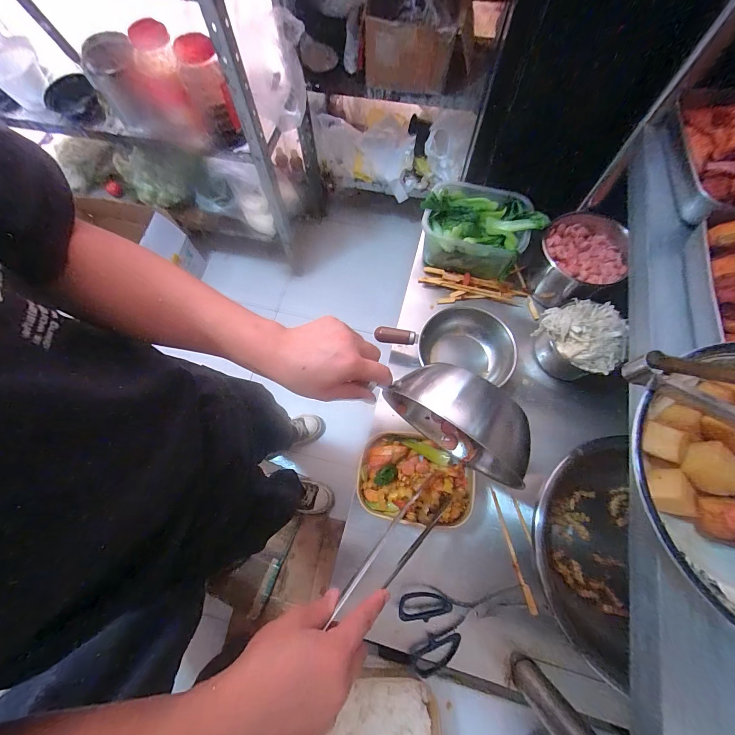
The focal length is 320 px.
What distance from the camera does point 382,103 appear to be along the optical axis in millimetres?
1487

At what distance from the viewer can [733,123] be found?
0.362m

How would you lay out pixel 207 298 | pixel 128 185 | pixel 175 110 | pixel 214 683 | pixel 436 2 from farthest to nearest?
1. pixel 128 185
2. pixel 436 2
3. pixel 175 110
4. pixel 207 298
5. pixel 214 683

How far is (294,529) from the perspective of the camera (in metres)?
1.199

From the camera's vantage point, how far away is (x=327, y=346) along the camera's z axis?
31.9cm

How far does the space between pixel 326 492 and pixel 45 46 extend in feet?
6.351

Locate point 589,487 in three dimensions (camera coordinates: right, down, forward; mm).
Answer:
(347, 188, 500)

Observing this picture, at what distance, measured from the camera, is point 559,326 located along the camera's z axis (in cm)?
51.5

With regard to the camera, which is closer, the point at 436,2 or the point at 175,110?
the point at 175,110

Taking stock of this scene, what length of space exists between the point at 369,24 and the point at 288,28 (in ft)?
0.817

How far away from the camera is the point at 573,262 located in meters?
0.576

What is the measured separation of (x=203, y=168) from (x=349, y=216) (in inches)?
27.16

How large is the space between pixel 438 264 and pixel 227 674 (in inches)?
25.50

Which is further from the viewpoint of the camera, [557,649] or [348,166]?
[348,166]

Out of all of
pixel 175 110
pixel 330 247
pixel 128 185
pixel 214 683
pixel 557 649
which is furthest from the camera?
pixel 330 247

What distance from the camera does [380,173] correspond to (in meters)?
1.441

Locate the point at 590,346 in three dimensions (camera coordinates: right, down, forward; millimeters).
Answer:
(346, -33, 497)

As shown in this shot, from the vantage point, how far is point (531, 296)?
63.1cm

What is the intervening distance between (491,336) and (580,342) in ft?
0.432

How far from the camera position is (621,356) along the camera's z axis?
1.639 feet

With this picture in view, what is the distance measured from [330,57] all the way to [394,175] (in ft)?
1.526

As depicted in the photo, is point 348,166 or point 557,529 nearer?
point 557,529

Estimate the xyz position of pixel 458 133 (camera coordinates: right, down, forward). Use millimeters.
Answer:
(363, -932, 1272)
